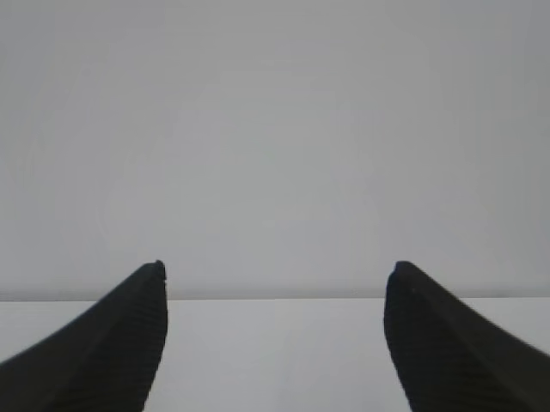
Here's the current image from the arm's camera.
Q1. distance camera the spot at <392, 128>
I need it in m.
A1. 0.437 meters.

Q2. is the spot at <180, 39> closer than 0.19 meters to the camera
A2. No.

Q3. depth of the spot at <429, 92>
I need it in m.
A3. 0.417 meters.

